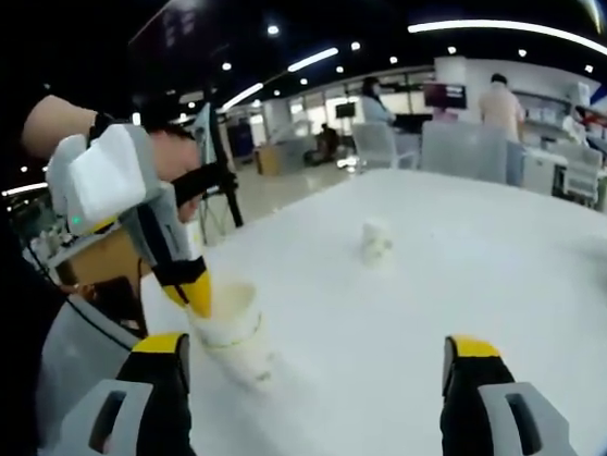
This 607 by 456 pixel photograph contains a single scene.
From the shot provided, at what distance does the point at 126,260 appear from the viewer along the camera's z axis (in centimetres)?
144.9

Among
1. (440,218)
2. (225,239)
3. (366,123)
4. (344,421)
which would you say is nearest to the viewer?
(344,421)

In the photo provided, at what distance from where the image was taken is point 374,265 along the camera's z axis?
41.3 centimetres

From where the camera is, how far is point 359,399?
0.191 m

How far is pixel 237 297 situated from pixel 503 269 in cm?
44.2

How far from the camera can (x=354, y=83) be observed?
16.327 ft

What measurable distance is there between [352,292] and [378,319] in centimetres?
7.3

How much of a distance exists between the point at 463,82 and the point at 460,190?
15.280 ft

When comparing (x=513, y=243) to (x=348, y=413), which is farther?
(x=513, y=243)

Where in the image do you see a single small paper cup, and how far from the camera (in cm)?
[375, 241], 39.1 cm

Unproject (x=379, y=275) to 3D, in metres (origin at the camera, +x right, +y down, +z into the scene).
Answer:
(0.132, 0.083, 0.384)

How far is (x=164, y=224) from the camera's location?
163 mm

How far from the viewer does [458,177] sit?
854mm

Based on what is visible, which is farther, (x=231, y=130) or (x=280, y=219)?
(x=231, y=130)

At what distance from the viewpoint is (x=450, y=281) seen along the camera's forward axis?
322 mm

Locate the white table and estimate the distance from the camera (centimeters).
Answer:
(444, 287), 31.4 centimeters

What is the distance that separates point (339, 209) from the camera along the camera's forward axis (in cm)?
70.7

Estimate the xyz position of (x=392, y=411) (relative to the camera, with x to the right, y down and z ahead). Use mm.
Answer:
(88, 187, 167)

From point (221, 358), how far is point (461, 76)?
5517mm

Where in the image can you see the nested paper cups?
(234,335)
